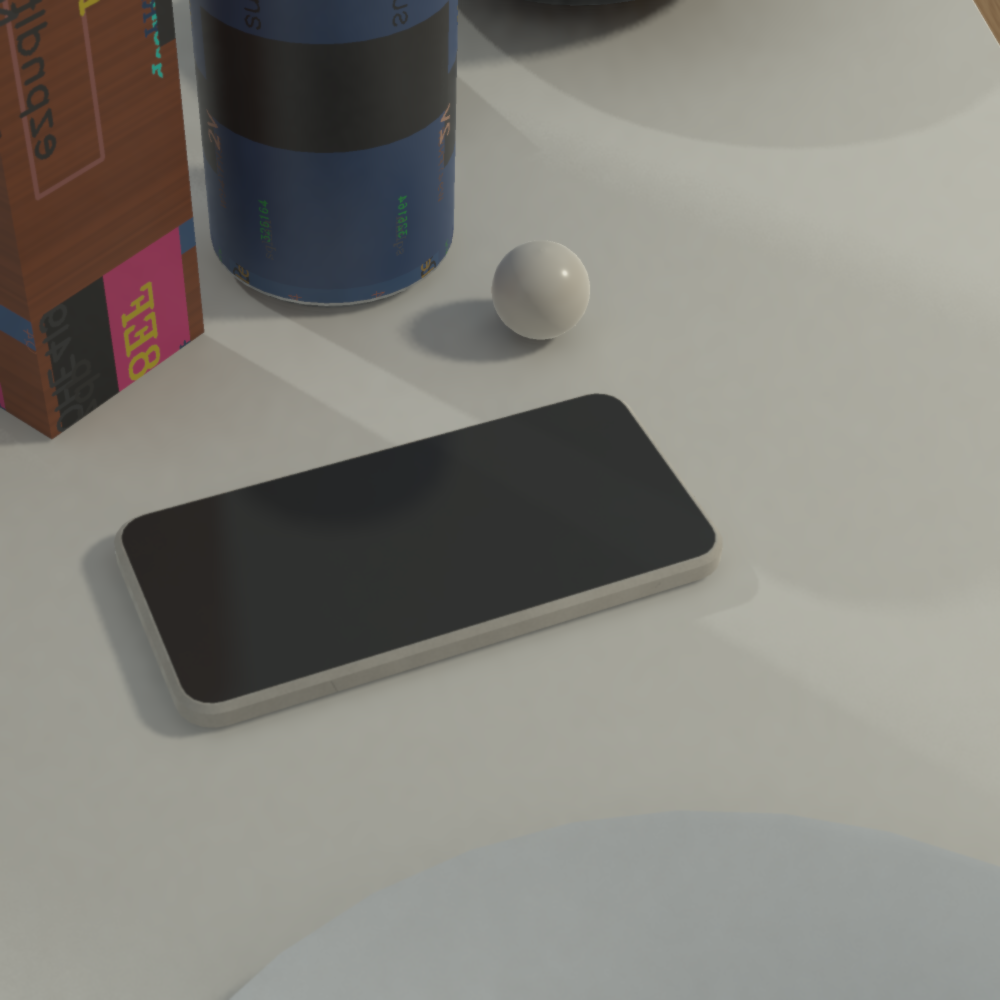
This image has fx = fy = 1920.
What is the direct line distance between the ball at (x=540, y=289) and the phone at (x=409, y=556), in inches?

Around 3.9 inches.

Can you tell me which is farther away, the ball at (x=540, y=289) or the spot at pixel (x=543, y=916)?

The ball at (x=540, y=289).

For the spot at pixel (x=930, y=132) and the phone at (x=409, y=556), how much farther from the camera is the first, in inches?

Around 6.3 inches.

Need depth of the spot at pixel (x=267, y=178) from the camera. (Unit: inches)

Around 21.0 inches.

